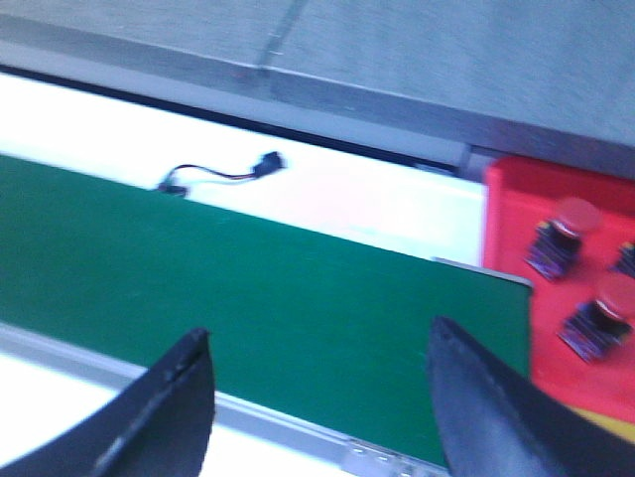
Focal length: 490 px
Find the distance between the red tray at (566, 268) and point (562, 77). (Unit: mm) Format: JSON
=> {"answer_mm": 203}
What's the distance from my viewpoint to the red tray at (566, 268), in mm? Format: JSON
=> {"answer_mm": 450}
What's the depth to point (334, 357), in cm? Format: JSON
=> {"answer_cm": 34}
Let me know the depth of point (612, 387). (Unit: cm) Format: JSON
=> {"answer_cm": 40}
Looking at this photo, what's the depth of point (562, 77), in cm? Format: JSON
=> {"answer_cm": 51}
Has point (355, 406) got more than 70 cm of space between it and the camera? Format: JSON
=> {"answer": false}
